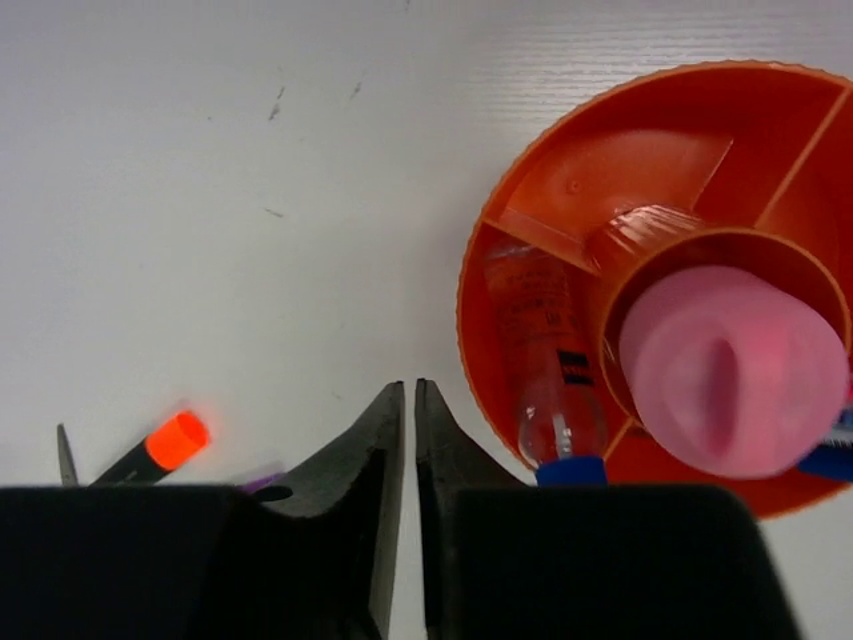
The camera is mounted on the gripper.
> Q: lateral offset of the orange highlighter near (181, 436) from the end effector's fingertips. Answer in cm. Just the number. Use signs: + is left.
14.4
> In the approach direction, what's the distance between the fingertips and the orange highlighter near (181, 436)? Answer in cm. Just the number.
7.1
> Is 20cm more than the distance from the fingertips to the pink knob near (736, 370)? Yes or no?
Yes.
